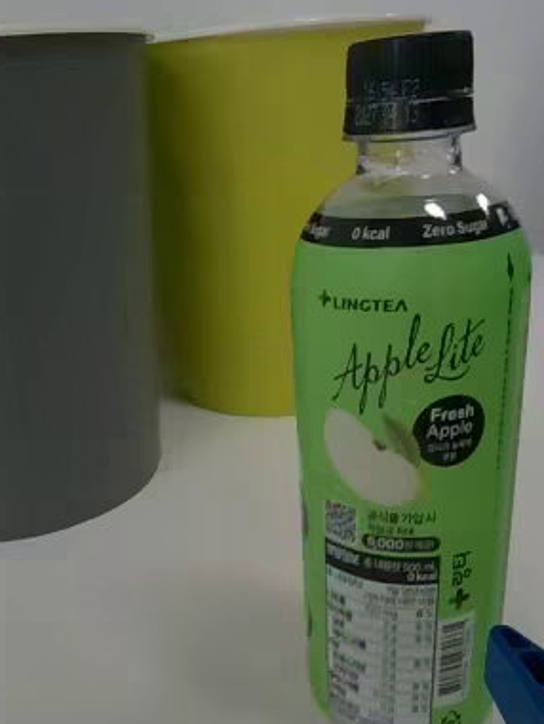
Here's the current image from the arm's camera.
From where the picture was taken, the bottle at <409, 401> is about 18.6 cm away.
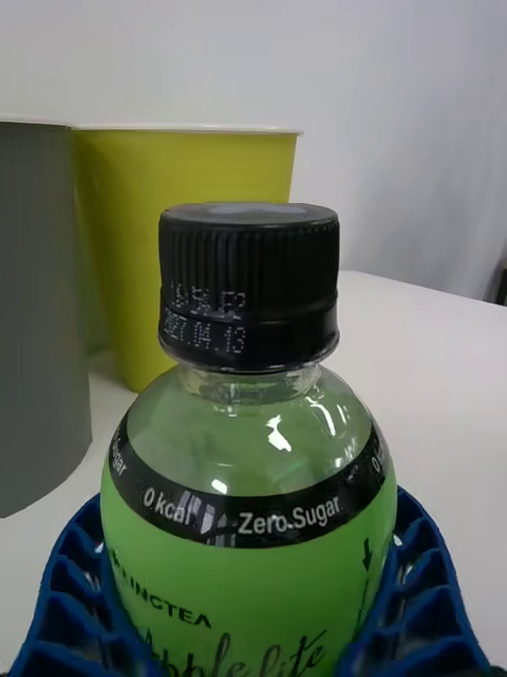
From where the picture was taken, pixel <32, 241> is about 21.8 cm away.
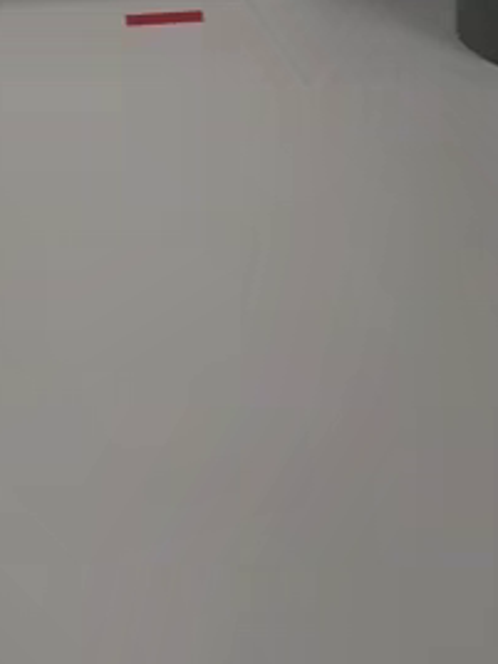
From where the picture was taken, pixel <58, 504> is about 26.6 cm away.
